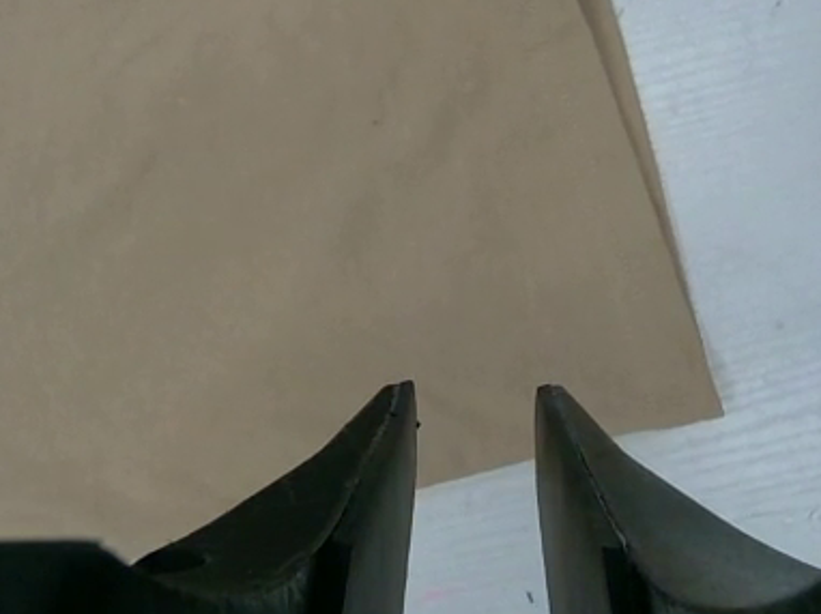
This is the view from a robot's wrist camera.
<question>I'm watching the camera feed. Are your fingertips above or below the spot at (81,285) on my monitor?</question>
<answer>Below</answer>
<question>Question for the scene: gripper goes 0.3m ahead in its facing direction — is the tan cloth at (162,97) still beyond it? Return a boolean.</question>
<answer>False</answer>
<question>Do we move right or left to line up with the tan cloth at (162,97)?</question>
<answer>Left</answer>
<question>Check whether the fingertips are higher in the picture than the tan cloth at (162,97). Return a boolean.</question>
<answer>False</answer>
